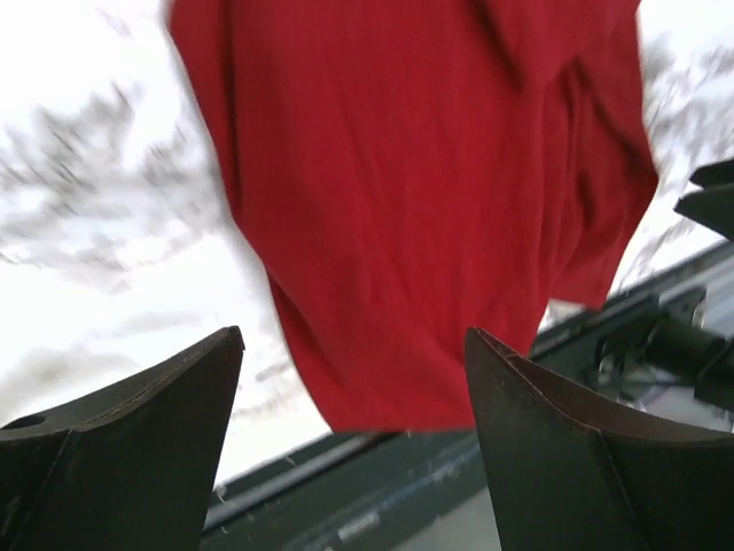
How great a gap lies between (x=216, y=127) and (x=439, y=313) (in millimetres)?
191

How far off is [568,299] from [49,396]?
1.252 feet

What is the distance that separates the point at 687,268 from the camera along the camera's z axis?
51.1cm

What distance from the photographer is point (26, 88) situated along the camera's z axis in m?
0.171

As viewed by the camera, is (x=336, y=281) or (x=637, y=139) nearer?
(x=336, y=281)

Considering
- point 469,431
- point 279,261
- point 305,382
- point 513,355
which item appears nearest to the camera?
point 513,355

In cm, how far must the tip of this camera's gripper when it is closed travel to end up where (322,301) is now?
11.1

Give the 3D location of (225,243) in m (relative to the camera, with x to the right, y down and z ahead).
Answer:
(-0.075, -0.019, 0.232)

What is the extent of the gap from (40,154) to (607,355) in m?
0.497

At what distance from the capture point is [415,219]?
28.2 centimetres

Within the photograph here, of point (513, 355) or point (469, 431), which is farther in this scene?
point (469, 431)

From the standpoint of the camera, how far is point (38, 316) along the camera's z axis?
199mm

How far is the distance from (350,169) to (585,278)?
0.263 m

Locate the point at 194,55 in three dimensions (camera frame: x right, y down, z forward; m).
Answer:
(-0.076, -0.097, 0.193)

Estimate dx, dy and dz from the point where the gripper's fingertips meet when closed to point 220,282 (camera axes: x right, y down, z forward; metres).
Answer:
(-0.073, -0.018, 0.088)

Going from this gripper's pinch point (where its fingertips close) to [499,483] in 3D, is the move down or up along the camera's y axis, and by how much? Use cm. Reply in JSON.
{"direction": "down", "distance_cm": 3.2}

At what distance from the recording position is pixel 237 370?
14.5 centimetres

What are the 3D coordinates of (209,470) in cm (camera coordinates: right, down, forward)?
(-4.3, 5.1, 11.9)

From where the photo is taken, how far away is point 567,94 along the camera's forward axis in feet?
1.003

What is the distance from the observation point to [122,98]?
188 mm

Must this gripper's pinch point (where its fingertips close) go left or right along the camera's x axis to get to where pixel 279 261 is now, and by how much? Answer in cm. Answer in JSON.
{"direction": "left", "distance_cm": 4.2}

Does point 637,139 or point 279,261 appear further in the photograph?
point 637,139

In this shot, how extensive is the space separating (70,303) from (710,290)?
66.6 centimetres

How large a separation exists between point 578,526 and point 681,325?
512mm

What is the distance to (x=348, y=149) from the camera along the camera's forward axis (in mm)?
243

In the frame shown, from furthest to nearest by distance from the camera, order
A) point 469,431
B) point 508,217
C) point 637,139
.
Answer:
point 469,431 > point 637,139 > point 508,217

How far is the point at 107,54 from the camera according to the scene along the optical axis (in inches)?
7.08
